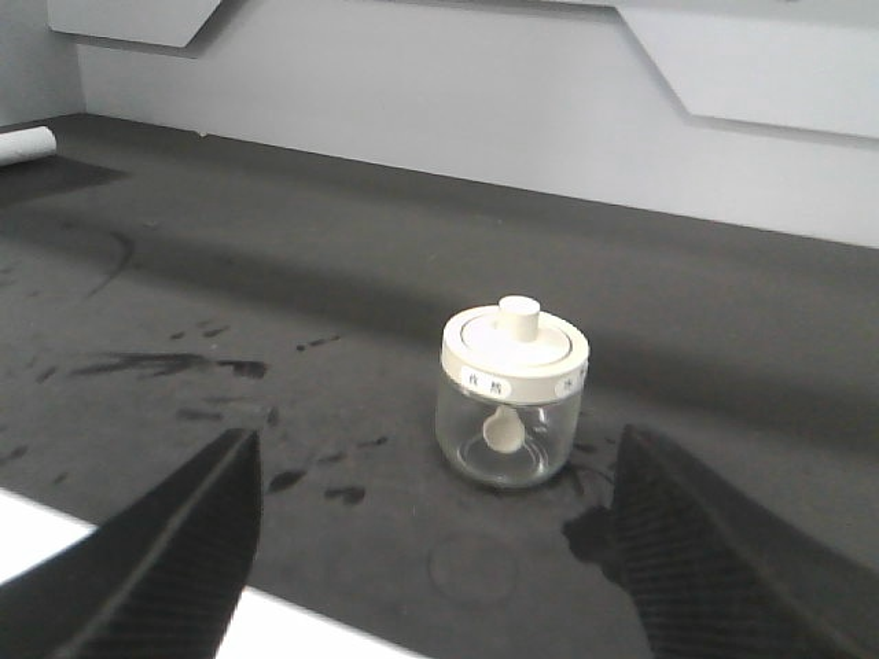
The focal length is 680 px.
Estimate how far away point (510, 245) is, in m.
0.734
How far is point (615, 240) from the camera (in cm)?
76.4
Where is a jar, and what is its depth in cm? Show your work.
Pixel: (514, 360)
Edge pixels: (501, 487), (520, 297)
Size in pixels = sqrt((520 - 501)^2 + (487 - 297)^2) = 191 px
Actual size: about 10.5 cm
Depth = focal length * actual size / size in pixels = 680 * 10.5 / 191 = 37.4 cm
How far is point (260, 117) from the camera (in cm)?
104.3
